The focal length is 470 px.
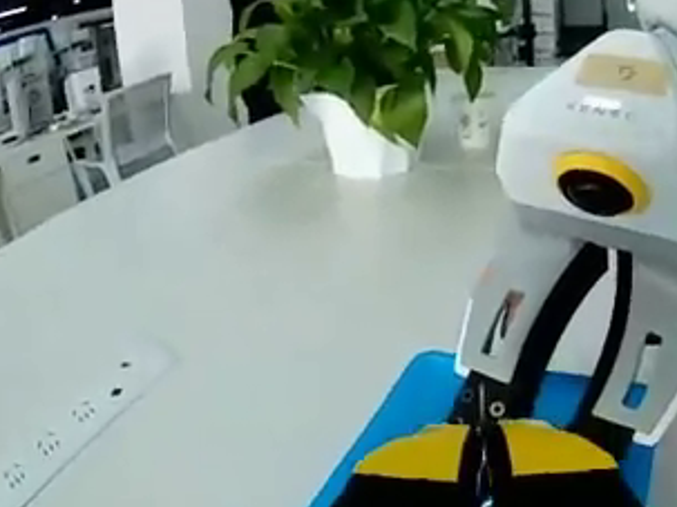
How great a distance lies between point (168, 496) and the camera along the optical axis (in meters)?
0.242

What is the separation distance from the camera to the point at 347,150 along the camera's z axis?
2.151 feet

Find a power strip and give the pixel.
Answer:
(36, 456)

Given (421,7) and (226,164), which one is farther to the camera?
(226,164)

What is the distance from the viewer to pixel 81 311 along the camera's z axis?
18.11 inches

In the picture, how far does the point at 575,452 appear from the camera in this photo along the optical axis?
86 mm

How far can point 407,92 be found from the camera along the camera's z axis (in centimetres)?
53.0

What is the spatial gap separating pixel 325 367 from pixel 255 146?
752mm

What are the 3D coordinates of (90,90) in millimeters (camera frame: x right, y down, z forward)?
(-1875, -1069, 2938)

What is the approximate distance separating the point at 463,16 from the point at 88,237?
0.624 metres

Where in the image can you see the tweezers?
(485,461)

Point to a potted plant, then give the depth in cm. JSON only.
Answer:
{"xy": [372, 54], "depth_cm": 52.3}

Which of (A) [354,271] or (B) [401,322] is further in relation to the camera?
(A) [354,271]

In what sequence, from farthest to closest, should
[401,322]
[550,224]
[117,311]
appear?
[117,311] > [401,322] > [550,224]

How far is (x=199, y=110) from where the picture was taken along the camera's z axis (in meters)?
2.952

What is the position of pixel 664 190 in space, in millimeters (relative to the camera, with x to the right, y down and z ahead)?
(84, -16, 101)

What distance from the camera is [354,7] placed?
0.528 metres

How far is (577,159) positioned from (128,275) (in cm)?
51.7

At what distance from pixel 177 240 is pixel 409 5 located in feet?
1.298

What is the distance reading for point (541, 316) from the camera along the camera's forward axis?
0.157m
